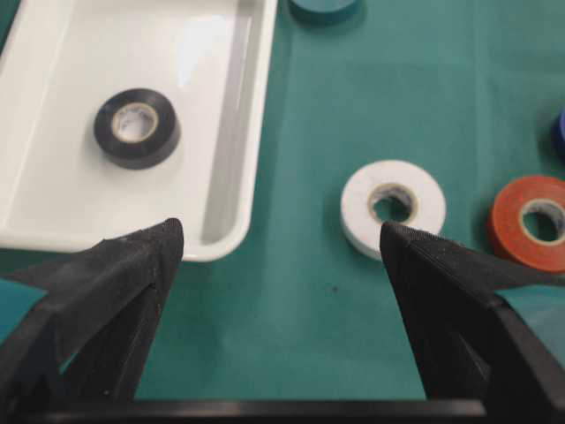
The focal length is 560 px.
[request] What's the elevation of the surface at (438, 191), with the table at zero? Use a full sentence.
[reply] The surface at (438, 191) is 0.7 in above the table.
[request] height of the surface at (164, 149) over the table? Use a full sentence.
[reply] The surface at (164, 149) is 0.7 in above the table.
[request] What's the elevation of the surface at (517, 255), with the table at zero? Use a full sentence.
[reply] Measured up from the table, the surface at (517, 255) is at 0.7 in.
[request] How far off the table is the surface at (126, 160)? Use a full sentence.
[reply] Relative to the table, the height of the surface at (126, 160) is 0.8 in.
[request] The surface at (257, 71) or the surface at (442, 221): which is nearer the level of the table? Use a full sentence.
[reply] Of the surface at (257, 71) and the surface at (442, 221), the surface at (442, 221) is lower.
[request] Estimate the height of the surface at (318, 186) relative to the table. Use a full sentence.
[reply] The surface at (318, 186) is 0.0 in above the table.
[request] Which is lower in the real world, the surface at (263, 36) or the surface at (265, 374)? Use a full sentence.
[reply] Of the surface at (263, 36) and the surface at (265, 374), the surface at (265, 374) is lower.
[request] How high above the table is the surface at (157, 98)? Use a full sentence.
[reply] Measured up from the table, the surface at (157, 98) is at 0.9 in.
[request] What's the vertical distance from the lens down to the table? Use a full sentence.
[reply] The lens's height over the table is 16.1 in.
